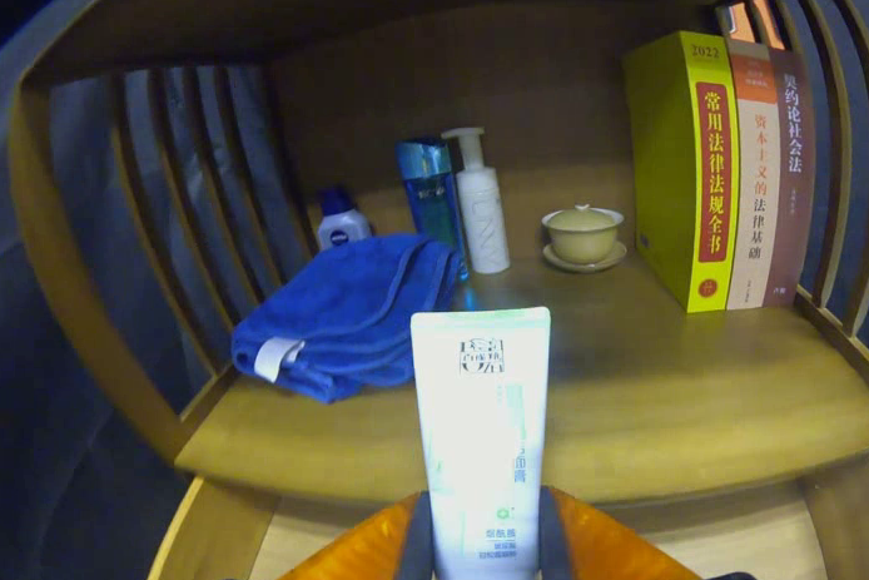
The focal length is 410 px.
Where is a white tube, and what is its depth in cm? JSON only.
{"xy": [477, 347], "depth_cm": 11.2}
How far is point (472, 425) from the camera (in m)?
0.115
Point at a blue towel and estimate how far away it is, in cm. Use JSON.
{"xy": [382, 278], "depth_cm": 33.0}
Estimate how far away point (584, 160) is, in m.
0.439
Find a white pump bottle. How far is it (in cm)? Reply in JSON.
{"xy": [477, 178], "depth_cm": 42.2}
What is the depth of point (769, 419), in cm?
22.2
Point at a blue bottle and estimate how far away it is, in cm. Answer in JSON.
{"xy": [421, 153], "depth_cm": 38.0}
